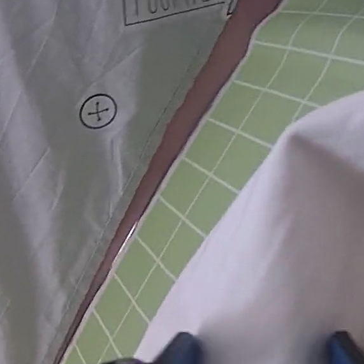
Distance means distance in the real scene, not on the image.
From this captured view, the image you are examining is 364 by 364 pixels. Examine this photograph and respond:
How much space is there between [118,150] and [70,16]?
11.6 centimetres

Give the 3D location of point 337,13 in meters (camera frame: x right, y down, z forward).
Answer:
(0.113, -0.131, 0.332)

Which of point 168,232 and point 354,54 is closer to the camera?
point 354,54

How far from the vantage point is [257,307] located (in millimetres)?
119

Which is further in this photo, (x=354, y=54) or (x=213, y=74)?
(x=213, y=74)

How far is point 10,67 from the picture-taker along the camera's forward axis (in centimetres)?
33.4

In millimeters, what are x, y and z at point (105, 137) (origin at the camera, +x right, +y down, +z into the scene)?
(-62, -36, 379)

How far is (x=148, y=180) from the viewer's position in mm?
407

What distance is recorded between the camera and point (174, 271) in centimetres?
34.3

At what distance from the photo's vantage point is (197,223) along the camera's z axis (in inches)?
13.67

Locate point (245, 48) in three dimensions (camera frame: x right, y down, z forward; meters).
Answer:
(0.052, -0.116, 0.398)

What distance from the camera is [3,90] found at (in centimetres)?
33.9

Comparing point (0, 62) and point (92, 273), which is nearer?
point (0, 62)

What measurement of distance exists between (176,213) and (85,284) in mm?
116

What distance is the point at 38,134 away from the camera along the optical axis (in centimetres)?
36.1

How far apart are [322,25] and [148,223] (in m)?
0.214

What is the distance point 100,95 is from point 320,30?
6.91 inches

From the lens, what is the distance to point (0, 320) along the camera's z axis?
1.326 feet

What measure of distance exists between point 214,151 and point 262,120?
0.049 m

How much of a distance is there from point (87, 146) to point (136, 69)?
7.2 cm

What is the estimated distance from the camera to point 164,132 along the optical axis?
0.400 m
